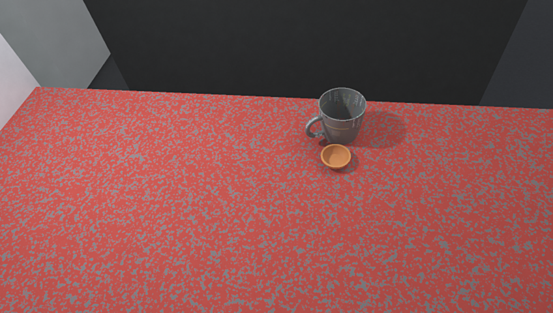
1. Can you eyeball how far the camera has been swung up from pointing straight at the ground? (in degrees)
Approximately 39 deg.
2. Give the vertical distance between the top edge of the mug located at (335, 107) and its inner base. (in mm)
Approximately 74 millimeters.
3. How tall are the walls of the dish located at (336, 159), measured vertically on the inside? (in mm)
Approximately 16 millimeters.
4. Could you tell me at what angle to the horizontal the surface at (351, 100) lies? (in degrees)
Approximately 85 deg.
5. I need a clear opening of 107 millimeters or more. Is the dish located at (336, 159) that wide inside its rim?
No.
